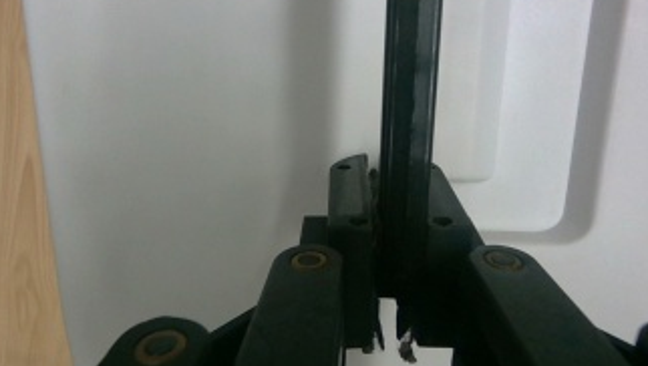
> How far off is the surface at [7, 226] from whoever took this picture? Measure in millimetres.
approx. 321 millimeters
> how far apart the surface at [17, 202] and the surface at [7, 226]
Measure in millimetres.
approx. 20 millimeters
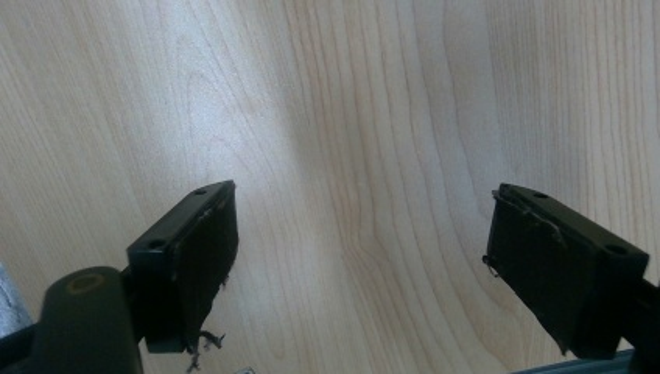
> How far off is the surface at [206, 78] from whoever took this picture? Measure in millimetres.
approx. 150 millimeters
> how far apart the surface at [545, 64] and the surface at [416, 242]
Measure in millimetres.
approx. 101 millimeters
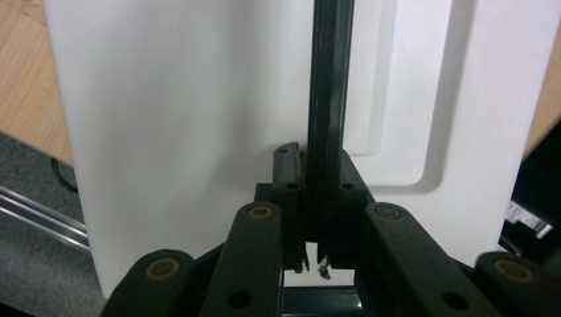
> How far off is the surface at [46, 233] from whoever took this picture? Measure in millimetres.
approx. 1023 millimeters
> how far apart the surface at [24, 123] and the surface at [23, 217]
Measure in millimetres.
approx. 1131 millimeters
